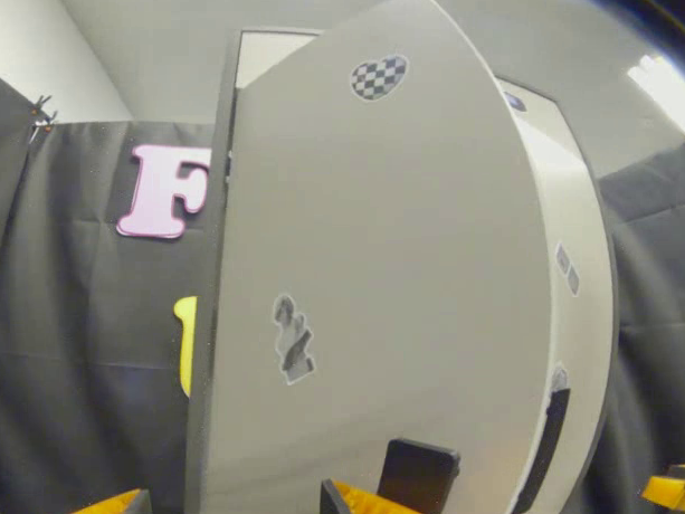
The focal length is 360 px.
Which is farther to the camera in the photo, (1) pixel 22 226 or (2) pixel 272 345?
(1) pixel 22 226

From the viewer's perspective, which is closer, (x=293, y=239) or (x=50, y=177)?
(x=293, y=239)

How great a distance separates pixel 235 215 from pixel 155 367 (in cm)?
60.0

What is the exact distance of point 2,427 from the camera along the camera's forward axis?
0.448m

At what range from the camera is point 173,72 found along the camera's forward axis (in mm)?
1872

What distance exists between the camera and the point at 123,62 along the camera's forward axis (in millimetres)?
1638

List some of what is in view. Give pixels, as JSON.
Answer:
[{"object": "black handle", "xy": [420, 472]}]

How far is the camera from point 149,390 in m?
0.669

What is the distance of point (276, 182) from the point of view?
0.293 meters

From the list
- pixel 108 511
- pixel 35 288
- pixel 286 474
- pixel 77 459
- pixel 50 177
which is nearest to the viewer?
pixel 108 511

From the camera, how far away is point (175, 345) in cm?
73.9

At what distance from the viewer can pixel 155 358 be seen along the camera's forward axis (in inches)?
27.80

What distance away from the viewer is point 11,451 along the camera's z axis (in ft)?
1.427

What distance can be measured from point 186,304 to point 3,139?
0.808 m

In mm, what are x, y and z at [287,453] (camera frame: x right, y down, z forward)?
(-30, 153, 212)

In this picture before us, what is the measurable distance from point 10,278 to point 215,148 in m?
0.742

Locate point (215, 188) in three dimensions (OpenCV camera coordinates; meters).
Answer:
(-0.118, -0.079, 0.326)

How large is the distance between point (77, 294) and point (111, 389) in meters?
0.280
